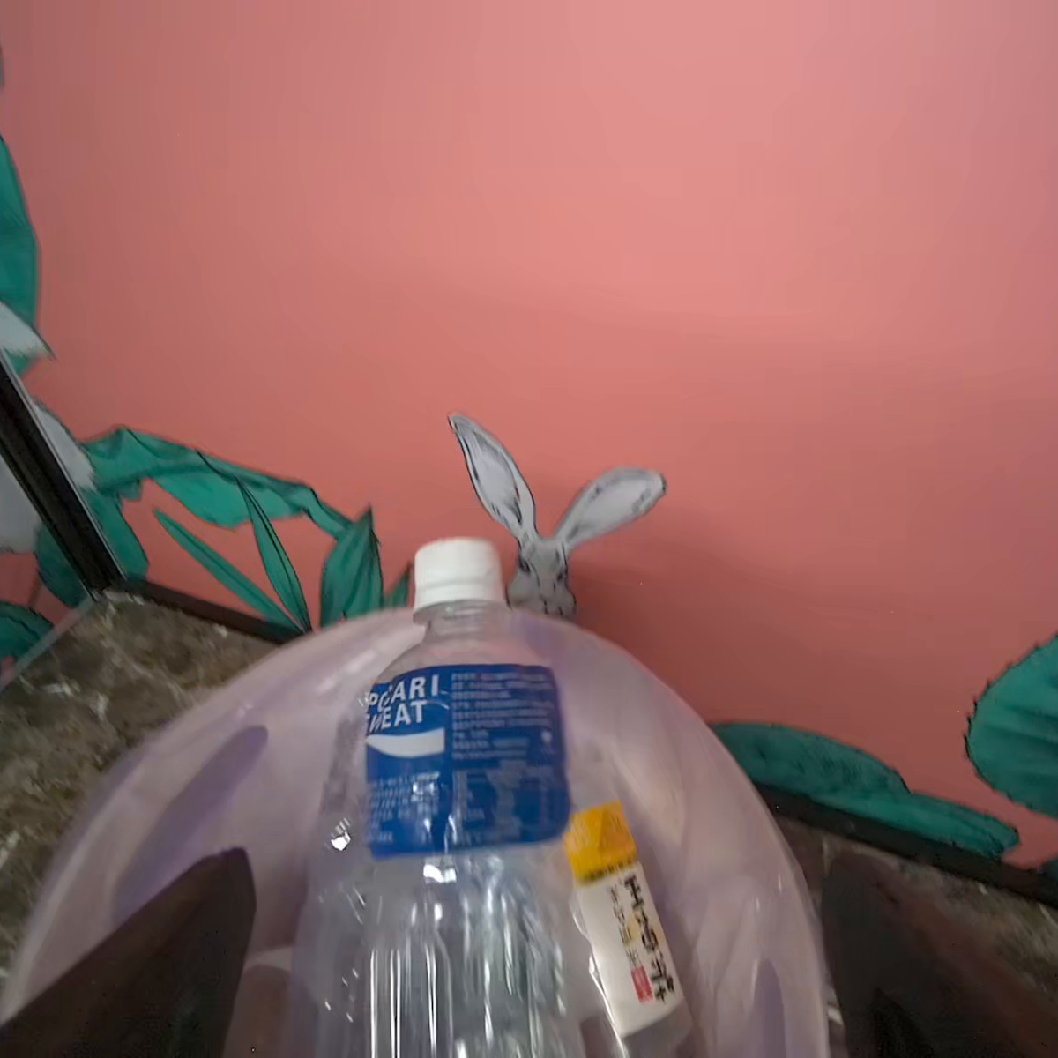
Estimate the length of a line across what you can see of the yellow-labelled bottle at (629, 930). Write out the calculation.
Physical span ≈ 3.4 cm
Edges: (590, 943), (660, 920)
Span in pixels = √((660 - 590)² + (943 - 920)²) = 74 px
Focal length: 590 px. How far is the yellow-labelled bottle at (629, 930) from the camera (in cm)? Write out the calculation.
Distance = focal length · physical span / span in pixels = 590 · 3.4 / 74 = 27.1 cm
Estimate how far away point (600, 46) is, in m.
0.290
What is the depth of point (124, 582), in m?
0.712
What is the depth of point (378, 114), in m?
0.337
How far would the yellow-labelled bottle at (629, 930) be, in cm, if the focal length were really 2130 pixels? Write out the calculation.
Distance = focal length · physical span / span in pixels = 2130 · 3.4 / 74 = 97.9 cm
